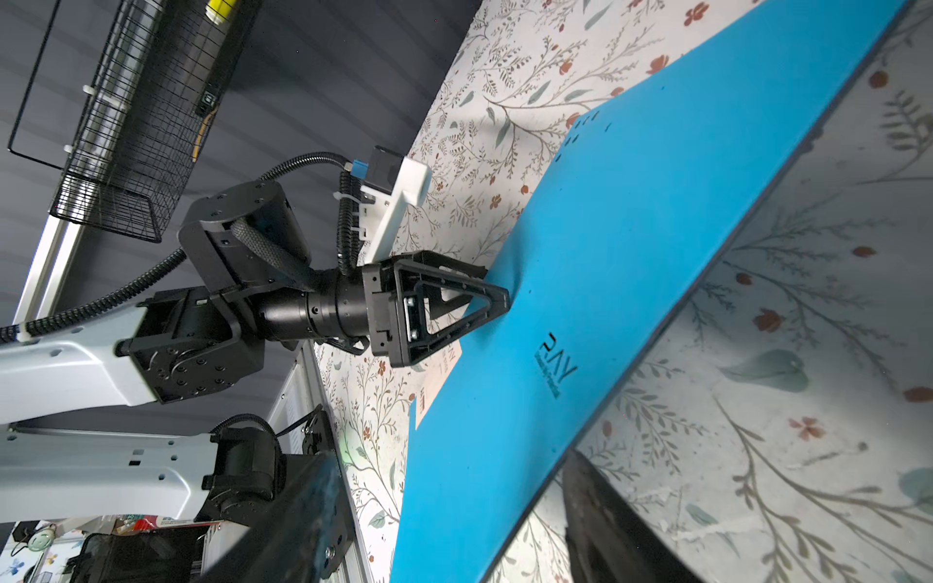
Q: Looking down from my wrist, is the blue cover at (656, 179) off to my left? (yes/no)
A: no
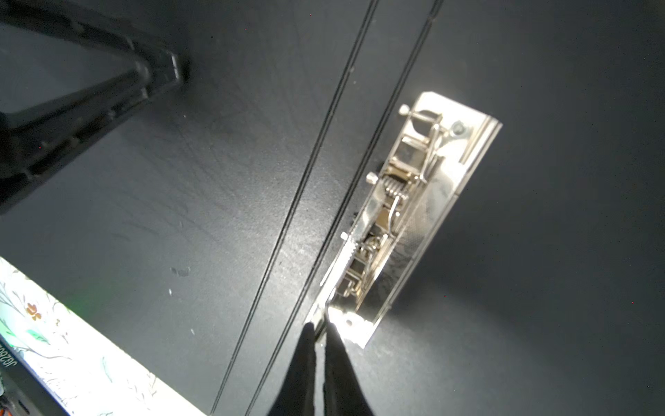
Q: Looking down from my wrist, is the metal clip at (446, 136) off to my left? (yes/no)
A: no
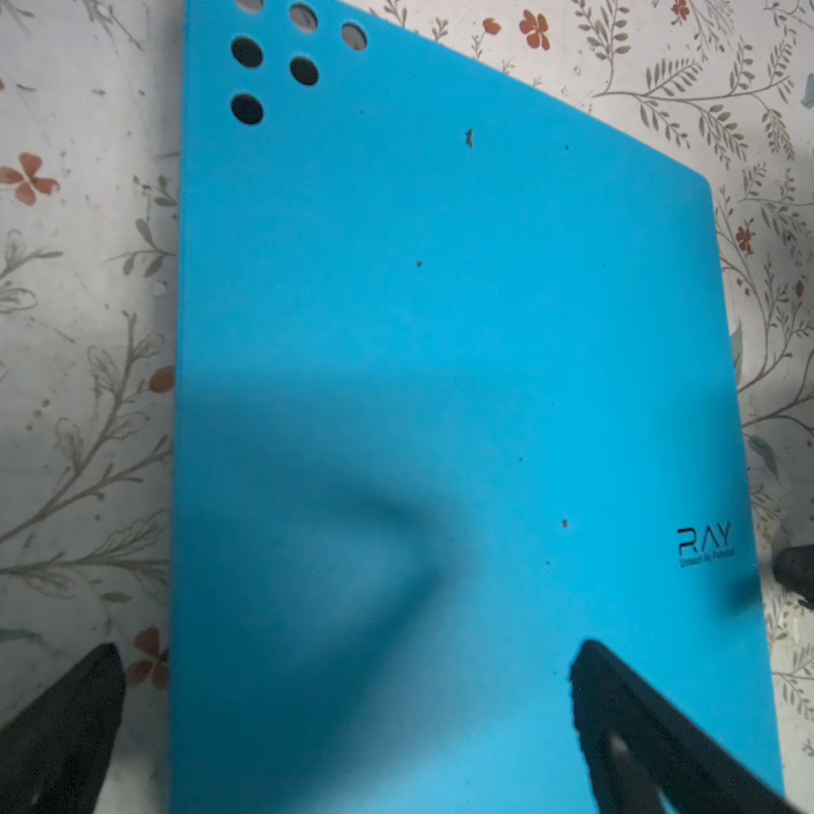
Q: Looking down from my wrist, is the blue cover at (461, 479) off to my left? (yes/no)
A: no
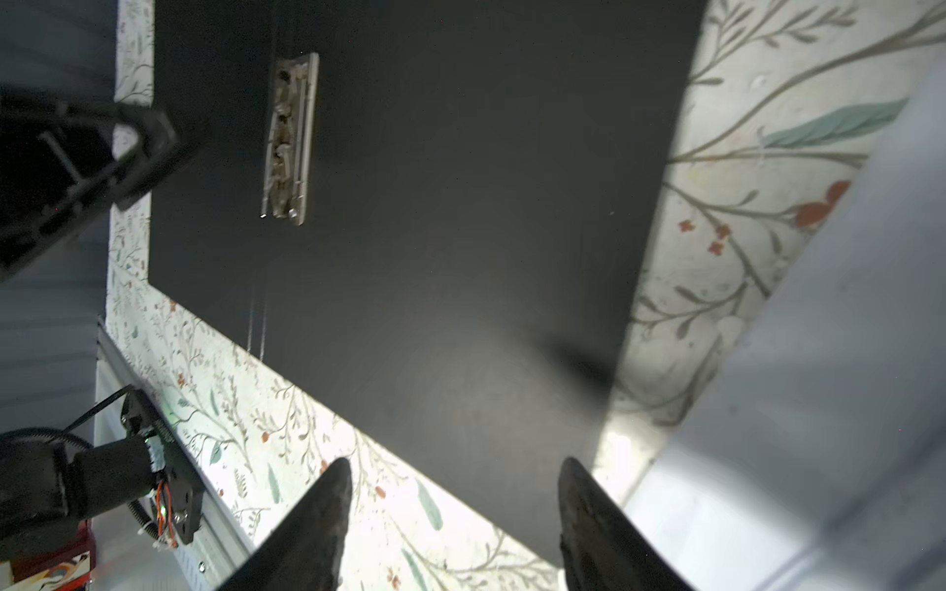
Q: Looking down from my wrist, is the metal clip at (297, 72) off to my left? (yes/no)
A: yes
